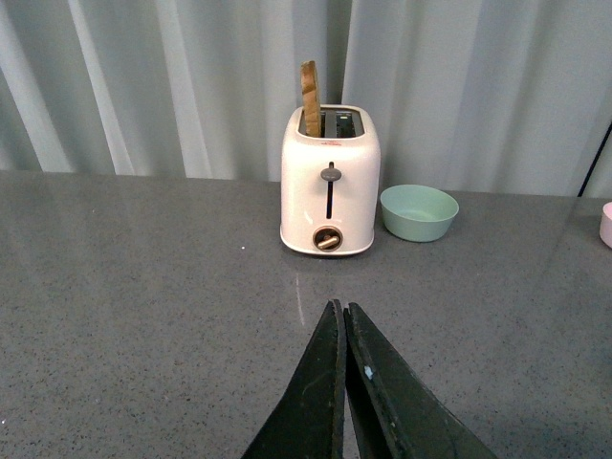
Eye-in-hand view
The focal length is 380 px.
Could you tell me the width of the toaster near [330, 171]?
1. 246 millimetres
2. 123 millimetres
2
